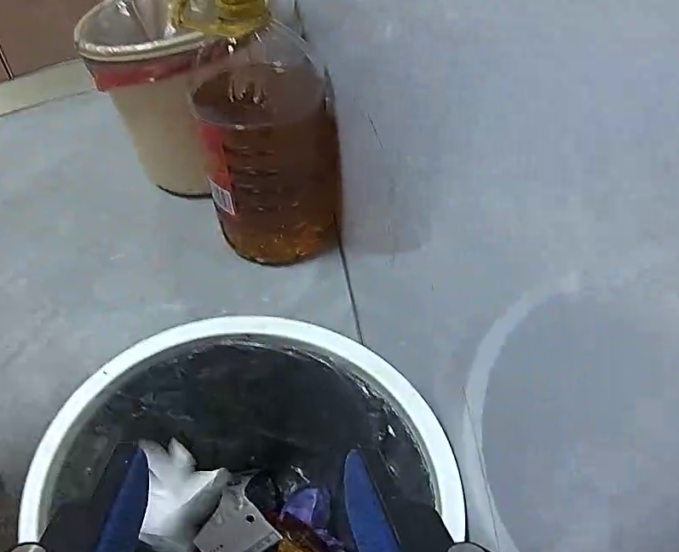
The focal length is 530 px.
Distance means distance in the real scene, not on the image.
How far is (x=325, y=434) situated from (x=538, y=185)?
10.09 inches

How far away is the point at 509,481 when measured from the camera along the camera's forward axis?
20.7cm

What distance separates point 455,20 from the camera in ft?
0.638

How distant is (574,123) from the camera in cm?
13.0

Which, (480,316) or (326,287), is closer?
(480,316)

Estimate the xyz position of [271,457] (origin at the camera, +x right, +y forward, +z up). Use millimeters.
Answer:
(-54, 412, -149)

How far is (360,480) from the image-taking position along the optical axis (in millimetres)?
102

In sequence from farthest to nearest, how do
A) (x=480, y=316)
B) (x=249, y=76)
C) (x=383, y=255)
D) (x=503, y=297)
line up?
1. (x=249, y=76)
2. (x=383, y=255)
3. (x=480, y=316)
4. (x=503, y=297)

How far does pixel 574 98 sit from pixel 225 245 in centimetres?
63.0

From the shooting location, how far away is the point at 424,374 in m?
0.350

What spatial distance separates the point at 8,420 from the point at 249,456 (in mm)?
371

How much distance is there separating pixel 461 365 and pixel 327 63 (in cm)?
41.0

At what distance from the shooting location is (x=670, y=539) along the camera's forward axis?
0.097 m

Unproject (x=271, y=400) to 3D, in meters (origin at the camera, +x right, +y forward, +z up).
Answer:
(-0.047, 0.361, -0.088)

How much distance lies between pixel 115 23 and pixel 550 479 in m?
0.762

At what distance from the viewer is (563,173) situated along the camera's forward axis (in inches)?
5.59

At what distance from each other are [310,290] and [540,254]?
20.31 inches

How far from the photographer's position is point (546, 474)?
0.564 feet

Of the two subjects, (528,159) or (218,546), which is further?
(218,546)

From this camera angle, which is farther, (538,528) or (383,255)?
(383,255)

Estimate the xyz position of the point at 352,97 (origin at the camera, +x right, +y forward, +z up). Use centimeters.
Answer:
(1.6, 46.0, 16.2)

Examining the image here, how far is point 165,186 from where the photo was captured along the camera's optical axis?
76.6 centimetres

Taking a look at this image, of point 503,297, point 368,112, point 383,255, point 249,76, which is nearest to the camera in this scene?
point 503,297
